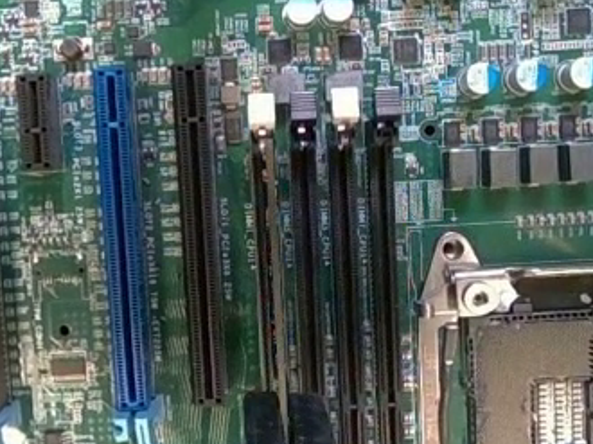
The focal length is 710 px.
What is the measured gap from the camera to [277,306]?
0.19 m

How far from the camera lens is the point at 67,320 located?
0.633 ft

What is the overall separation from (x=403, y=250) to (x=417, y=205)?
13 millimetres

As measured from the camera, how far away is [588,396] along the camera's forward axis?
20.2 centimetres

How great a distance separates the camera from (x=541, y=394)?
201mm

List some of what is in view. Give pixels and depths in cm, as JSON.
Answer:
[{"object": "white latch", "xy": [261, 108], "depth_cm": 17.5}, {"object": "CPU socket", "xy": [563, 396], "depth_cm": 20.1}, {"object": "ram", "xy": [268, 254], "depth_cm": 19.3}]

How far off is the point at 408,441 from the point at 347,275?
0.05m

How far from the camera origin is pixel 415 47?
0.19m

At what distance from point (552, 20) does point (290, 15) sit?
7.1 cm

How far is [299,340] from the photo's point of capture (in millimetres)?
195

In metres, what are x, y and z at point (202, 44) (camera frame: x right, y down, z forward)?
(-0.026, -0.048, 0.190)

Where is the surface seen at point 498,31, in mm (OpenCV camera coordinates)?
(54, -51, 194)

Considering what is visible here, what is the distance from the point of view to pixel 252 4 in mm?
190

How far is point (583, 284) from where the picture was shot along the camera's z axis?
19.9 centimetres

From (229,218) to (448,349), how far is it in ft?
0.23
